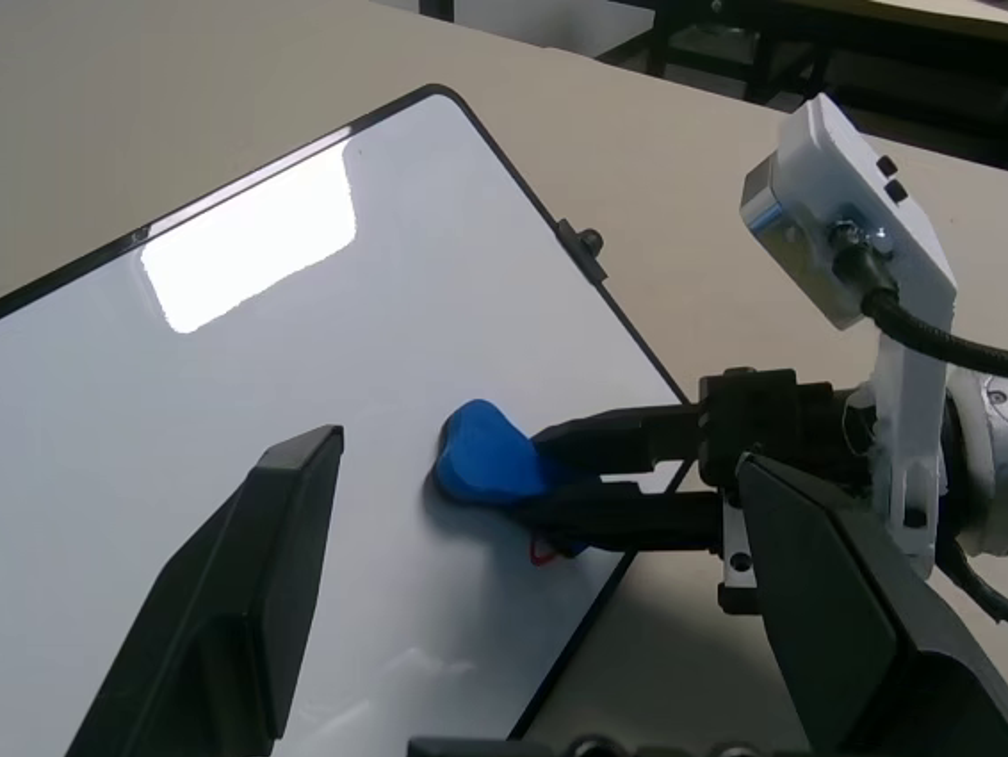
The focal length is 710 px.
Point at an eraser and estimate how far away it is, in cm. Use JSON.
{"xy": [487, 456], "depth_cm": 28.5}
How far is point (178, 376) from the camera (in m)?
0.250
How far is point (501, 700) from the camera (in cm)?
27.3
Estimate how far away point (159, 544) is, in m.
0.228
